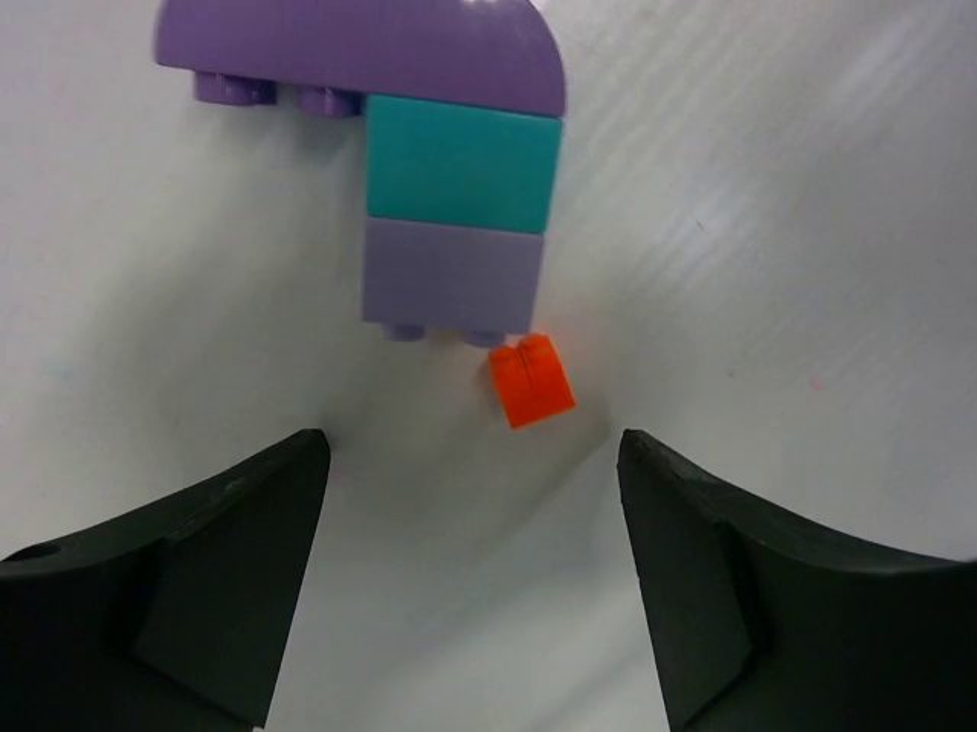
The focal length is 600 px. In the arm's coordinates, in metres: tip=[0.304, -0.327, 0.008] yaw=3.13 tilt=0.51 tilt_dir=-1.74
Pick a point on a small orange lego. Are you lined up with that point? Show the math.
Small orange lego: at (535, 389)
Going straight down, the gripper lands at: (468, 431)
Gap right in the image ≈ 0.016 m
Gap up in the image ≈ 0.017 m
Image right, in the arm's axes = (cos(yaw), sin(yaw)) = (cos(3.13), sin(3.13)) = (-1.000, 0.012)
Image up, in the arm's axes = (-sin(yaw), cos(yaw)) = (-0.012, -1.000)
Move = gap right × image right + gap up × image up = 0.016 × (-1.000, 0.012) + 0.017 × (-0.012, -1.000) = (-0.016, -0.017) m
Goal = tip + move = (0.304, -0.327) + (-0.016, -0.017) = (0.288, -0.344) m
Distance to move = √((-0.016)² + (-0.017)²) = 0.023 m
Lined up (within 0.02 m)? 0.023 ≥ 0.02, so no
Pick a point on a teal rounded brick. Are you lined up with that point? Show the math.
Teal rounded brick: at (449, 163)
Going straight down, the gripper lands at: (468, 431)
Gap right in the image ≈ -0.003 m
Gap up in the image ≈ 0.067 m
Image right, in the arm's axes = (cos(yaw), sin(yaw)) = (cos(3.13), sin(3.13)) = (-1.000, 0.012)
Image up, in the arm's axes = (-sin(yaw), cos(yaw)) = (-0.012, -1.000)
Move = gap right × image right + gap up × image up = -0.003 × (-1.000, 0.012) + 0.067 × (-0.012, -1.000) = (0.002, -0.067) m
Goal = tip + move = (0.304, -0.327) + (0.002, -0.067) = (0.306, -0.394) m
Distance to move = √(0.002² + (-0.067)²) = 0.067 m
Lined up (within 0.02 m)? 0.067 ≥ 0.02, so no
